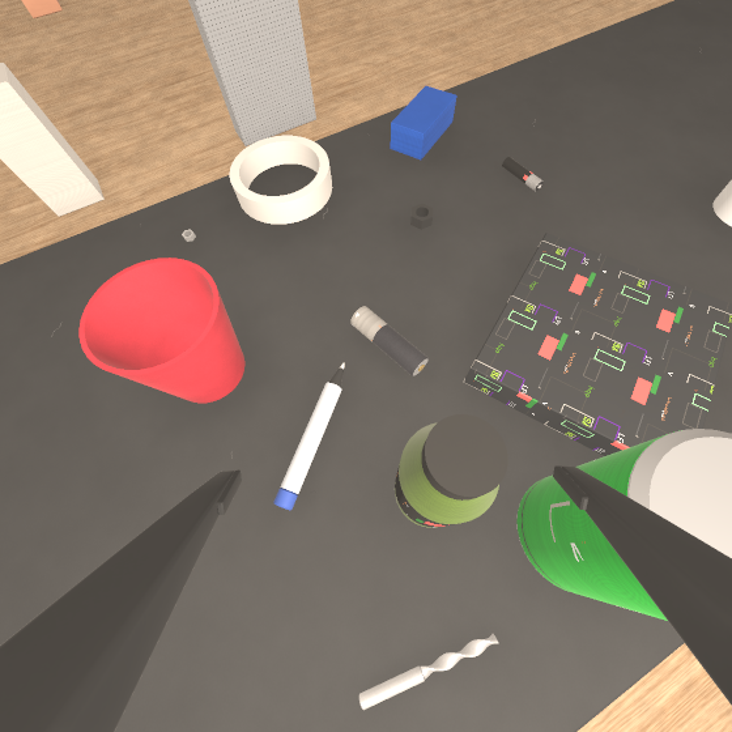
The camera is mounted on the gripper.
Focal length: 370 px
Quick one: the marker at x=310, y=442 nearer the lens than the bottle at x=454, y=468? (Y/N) N.
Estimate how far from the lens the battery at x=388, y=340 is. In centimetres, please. It's roughly 26.9 centimetres from the lens.
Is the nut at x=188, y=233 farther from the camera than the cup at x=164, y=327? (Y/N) Y.
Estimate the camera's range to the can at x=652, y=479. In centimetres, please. Roughly 12.3 centimetres.
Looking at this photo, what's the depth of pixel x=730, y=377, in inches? Close to 10.4 inches.
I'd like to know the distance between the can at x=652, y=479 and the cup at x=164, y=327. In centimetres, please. Approximately 28.8 centimetres.
